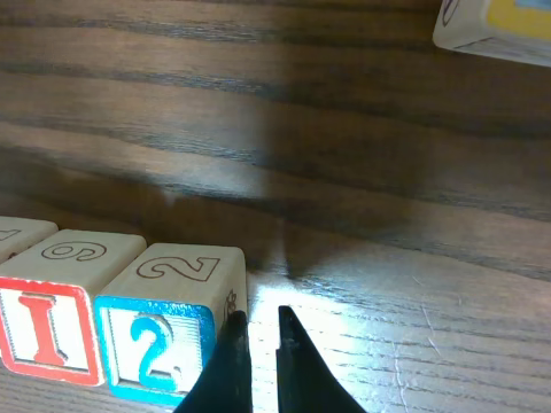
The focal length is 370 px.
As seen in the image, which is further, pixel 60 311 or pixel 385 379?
pixel 385 379

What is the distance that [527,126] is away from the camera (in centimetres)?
8.8

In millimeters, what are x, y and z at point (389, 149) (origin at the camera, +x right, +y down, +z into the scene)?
(28, -14, 94)

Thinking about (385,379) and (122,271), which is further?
(385,379)

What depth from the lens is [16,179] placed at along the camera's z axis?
0.11 m

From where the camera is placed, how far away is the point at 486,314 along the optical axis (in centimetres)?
10.4

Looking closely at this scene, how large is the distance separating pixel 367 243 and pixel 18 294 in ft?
0.29

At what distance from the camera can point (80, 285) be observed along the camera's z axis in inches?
3.28

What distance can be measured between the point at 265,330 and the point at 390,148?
65mm

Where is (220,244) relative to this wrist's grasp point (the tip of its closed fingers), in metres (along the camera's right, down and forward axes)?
(-0.010, -0.023, 0.014)

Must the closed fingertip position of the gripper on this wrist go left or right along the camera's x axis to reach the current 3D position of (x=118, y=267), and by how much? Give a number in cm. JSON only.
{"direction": "left", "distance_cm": 3.5}

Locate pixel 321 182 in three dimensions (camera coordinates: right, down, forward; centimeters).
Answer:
(1.2, -0.6, 9.8)

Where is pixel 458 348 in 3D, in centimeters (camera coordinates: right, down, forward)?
(5.1, 4.0, 10.8)

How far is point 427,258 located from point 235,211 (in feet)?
0.17

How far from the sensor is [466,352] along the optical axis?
108mm

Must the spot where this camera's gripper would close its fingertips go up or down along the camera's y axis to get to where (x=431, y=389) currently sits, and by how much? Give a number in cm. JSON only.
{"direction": "down", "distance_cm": 2.0}

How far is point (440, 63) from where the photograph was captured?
86mm

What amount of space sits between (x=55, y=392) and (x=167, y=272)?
0.09 meters

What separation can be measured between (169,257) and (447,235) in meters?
0.07

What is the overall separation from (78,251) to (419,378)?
0.10 meters

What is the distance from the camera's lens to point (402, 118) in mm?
91

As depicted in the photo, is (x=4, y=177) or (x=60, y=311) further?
(x=4, y=177)

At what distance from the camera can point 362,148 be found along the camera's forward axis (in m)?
0.09

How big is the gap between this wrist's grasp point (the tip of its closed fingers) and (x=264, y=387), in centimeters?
3.7

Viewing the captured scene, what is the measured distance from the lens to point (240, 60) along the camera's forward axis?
92mm
